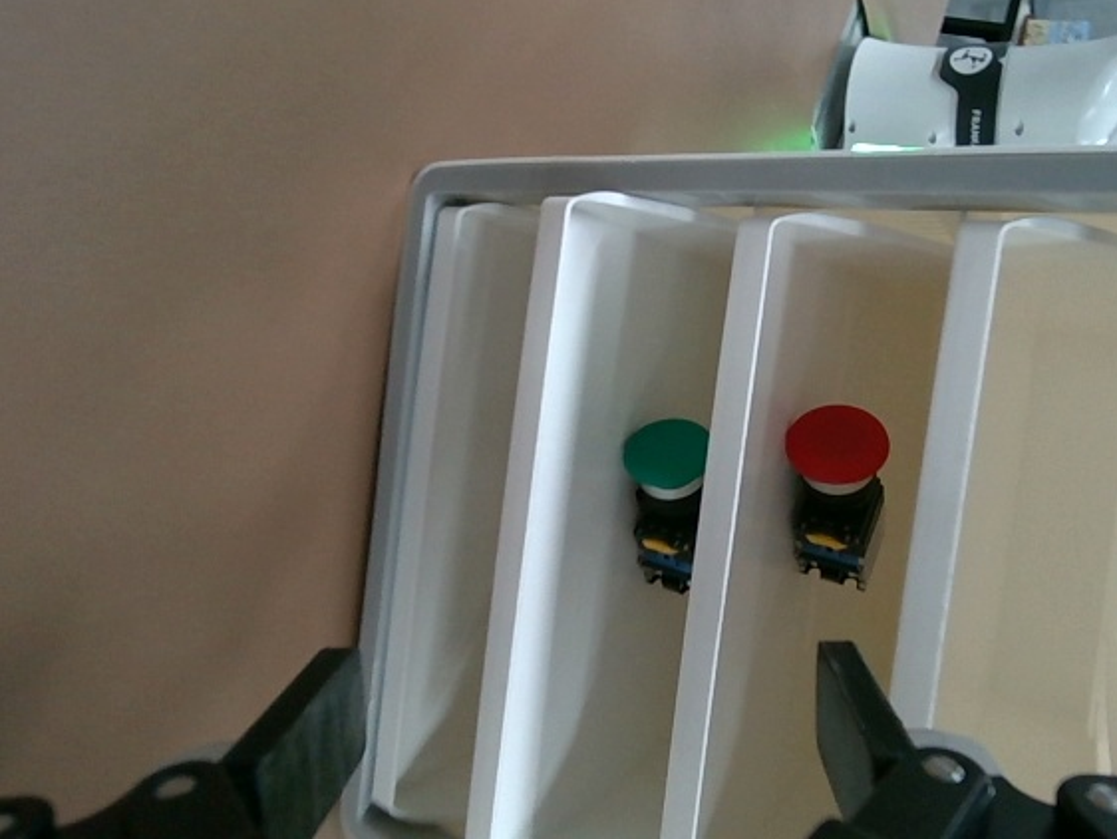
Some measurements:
Input: Should I tell a person facing the camera to turn to their right from the red-capped button at (837, 442) to find the green-capped button at (664, 456)?
Output: yes
Input: If a person has spotted the green-capped button at (664, 456), is looking leftward in the picture the right advice for finding the red-capped button at (837, 442)?
Output: no
